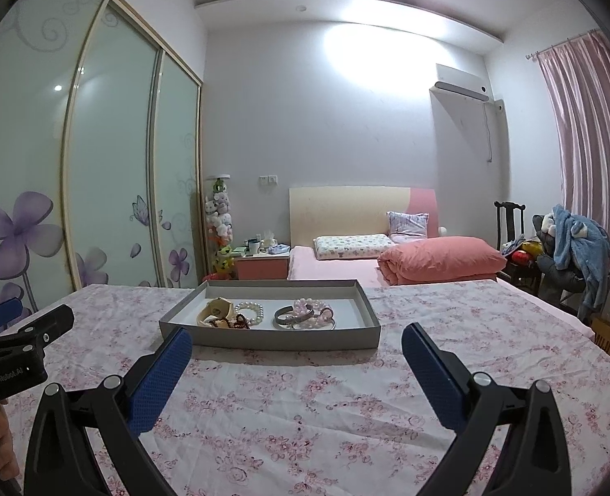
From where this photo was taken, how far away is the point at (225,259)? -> Looking through the camera, the point at (225,259) is about 220.6 centimetres away.
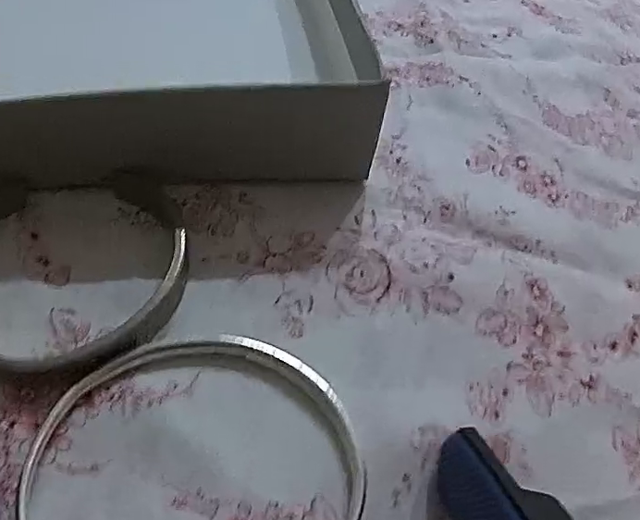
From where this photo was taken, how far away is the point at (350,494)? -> Looking through the camera, the point at (350,494) is about 11.1 centimetres away.
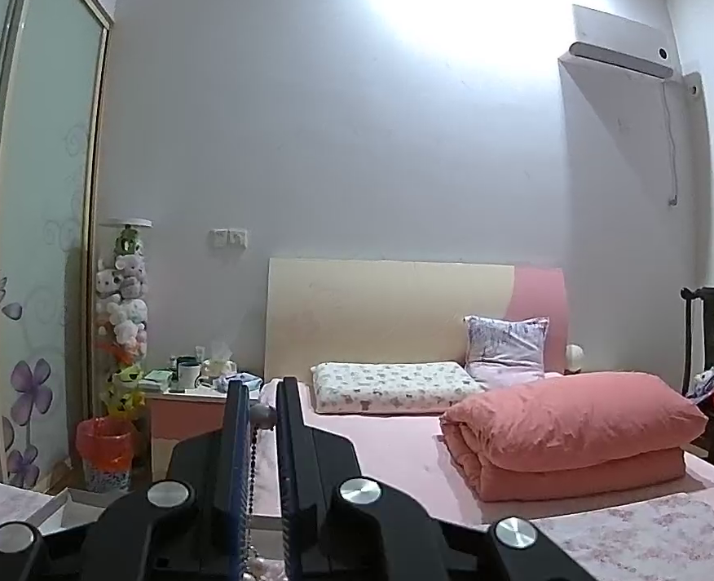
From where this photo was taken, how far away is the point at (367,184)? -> Looking through the camera, the point at (367,184) is about 234.8 centimetres away.
